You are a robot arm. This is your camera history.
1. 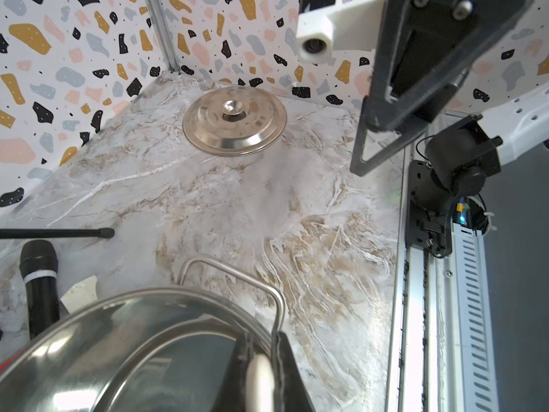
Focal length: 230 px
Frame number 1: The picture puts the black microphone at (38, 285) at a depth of 32.2cm.
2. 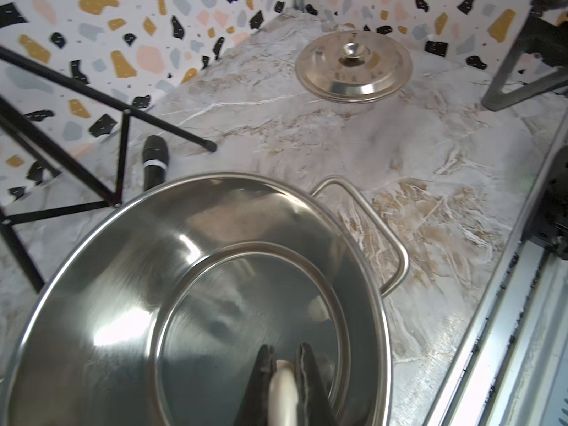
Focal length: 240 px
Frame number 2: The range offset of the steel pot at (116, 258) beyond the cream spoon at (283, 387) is 16.1cm.
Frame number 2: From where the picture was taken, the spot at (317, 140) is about 47.0cm away.
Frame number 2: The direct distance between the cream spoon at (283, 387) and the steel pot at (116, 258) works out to 22.9cm.
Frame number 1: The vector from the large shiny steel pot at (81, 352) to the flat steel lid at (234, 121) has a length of 49.7cm.
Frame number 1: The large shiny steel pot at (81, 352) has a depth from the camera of 19.1cm.
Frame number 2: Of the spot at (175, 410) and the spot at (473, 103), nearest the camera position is the spot at (175, 410).
